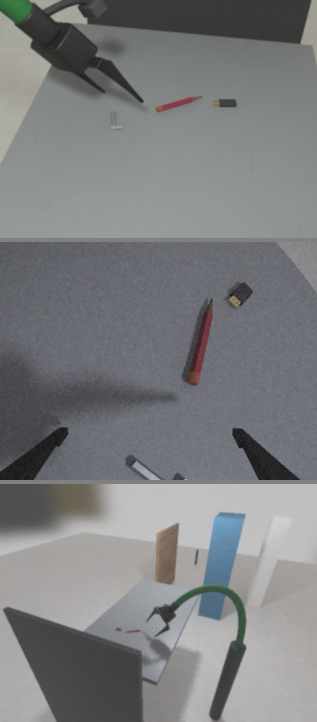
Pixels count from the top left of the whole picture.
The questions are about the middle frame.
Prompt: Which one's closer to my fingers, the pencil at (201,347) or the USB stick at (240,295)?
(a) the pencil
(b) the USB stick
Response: a

